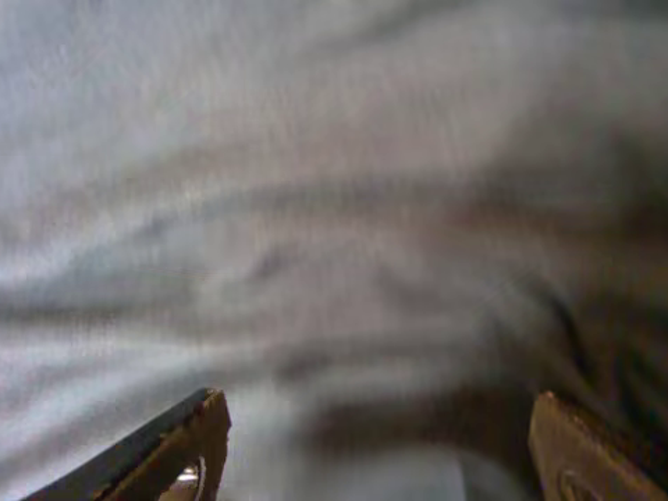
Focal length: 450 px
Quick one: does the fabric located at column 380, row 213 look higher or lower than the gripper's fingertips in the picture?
higher
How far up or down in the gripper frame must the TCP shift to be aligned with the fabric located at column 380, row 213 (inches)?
1.2 up
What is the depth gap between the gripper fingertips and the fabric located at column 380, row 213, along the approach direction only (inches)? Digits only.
1.4
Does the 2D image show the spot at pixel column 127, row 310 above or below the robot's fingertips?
above
